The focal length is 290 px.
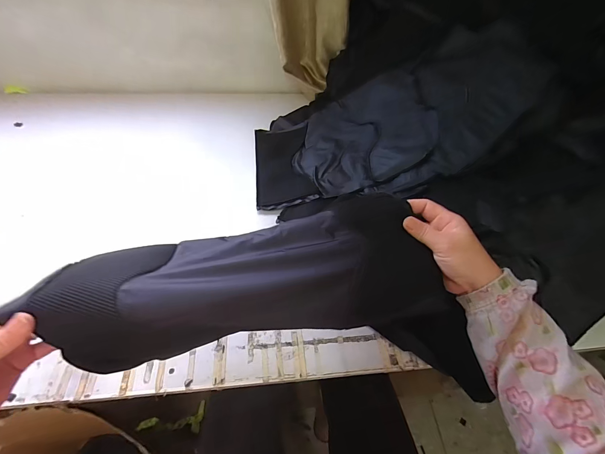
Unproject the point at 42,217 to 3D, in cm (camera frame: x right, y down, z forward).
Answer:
(-58.1, -2.0, 64.8)

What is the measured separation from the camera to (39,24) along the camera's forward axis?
2.645 feet

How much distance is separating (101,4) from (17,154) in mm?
459

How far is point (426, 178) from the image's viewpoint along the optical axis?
0.593 meters

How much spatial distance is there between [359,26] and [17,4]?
2.965ft

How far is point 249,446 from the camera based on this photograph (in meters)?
0.495

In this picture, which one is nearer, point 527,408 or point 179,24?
point 527,408

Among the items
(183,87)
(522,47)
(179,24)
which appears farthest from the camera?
(183,87)

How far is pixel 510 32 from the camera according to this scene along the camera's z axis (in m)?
0.603

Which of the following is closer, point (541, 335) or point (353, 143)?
point (541, 335)

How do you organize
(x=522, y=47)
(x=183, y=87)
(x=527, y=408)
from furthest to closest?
(x=183, y=87) > (x=522, y=47) > (x=527, y=408)

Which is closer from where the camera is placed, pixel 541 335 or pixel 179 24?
pixel 541 335

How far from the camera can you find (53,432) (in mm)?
847

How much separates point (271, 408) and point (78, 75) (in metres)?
1.083

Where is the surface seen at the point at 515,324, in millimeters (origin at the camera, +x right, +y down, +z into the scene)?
(218, 99, 298)

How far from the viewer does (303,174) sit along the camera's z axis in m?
0.716

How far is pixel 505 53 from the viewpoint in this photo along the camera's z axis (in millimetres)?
612

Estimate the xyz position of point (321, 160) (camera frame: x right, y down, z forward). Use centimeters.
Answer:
(4.8, -16.6, 72.1)

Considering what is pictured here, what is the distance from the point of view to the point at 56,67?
2.874ft

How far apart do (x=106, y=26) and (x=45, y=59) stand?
0.221 meters

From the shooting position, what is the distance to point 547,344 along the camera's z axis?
11.48 inches

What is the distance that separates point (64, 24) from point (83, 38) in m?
0.047

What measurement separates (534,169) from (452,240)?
41.5 cm
